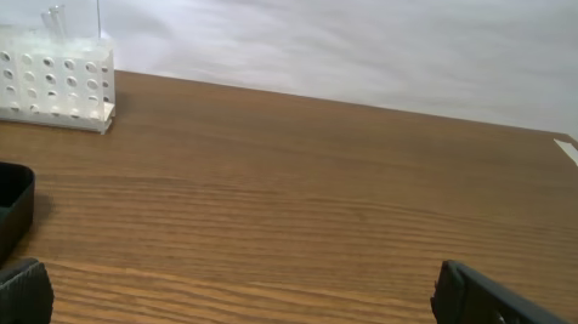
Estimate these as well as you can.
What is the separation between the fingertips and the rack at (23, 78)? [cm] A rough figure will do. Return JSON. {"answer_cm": 42}
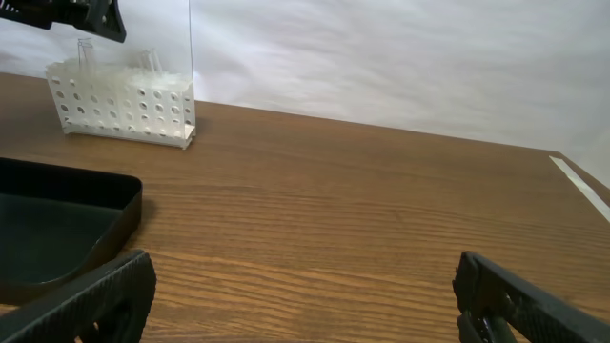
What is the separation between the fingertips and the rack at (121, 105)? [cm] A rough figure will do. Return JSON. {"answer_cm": 43}
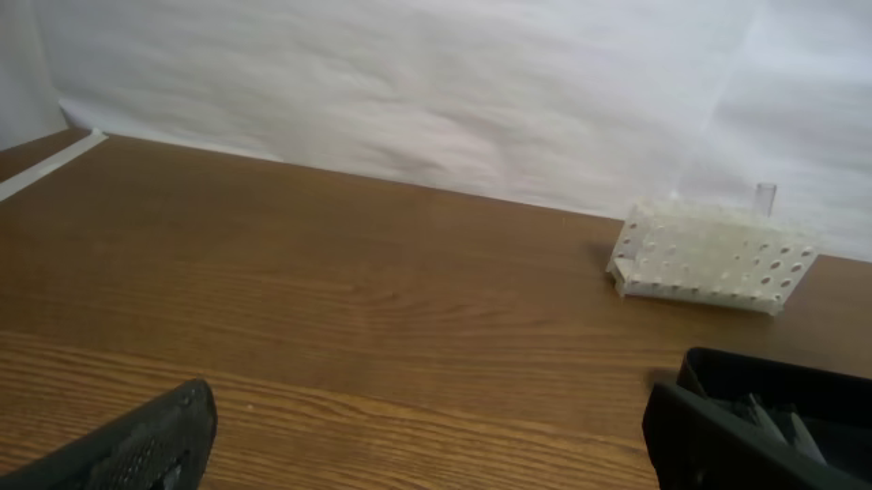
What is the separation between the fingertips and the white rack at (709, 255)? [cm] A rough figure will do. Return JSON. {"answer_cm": 45}
